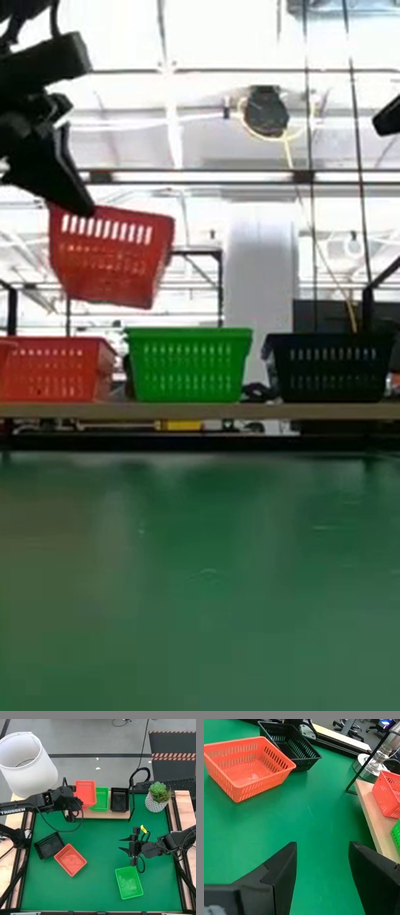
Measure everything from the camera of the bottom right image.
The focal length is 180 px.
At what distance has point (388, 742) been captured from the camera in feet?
1.643

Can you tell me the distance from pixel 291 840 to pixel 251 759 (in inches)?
8.59

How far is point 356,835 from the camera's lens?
0.389 m

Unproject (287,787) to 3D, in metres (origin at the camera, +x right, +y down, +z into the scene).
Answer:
(-0.034, -0.068, 0.405)

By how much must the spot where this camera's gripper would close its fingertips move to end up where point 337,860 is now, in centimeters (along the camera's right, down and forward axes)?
(5.4, 6.2, 22.0)

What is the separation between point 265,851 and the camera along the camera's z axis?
0.943 feet

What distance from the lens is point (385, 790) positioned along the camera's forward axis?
1.252 feet

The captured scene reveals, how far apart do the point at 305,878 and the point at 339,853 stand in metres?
0.092

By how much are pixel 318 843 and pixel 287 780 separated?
0.575 feet

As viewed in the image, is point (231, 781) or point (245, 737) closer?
point (231, 781)

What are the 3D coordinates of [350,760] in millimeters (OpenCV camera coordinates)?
(170, -198, 618)

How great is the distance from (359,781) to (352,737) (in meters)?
2.842

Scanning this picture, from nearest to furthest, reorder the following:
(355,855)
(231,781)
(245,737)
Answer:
(355,855)
(231,781)
(245,737)

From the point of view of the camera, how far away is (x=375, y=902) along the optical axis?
0.073 metres

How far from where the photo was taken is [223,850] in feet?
0.869

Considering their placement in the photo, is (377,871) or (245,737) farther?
(245,737)

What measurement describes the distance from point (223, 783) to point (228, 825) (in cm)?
7.6

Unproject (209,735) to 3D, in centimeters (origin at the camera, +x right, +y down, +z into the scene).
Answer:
(-22.1, -19.6, 42.3)

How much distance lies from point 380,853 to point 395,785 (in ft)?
0.689

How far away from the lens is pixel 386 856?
31.6cm

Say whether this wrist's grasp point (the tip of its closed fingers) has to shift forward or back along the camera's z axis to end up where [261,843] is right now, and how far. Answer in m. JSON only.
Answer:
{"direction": "forward", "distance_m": 0.185}

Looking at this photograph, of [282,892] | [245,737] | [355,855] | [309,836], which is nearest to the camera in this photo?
[282,892]

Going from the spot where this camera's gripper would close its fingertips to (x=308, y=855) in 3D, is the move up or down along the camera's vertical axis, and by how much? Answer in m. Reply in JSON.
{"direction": "down", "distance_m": 0.049}

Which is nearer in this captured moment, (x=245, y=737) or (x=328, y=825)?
(x=328, y=825)

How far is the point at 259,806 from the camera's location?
341 millimetres

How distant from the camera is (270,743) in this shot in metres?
0.388

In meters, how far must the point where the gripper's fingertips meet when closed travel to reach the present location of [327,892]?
0.203
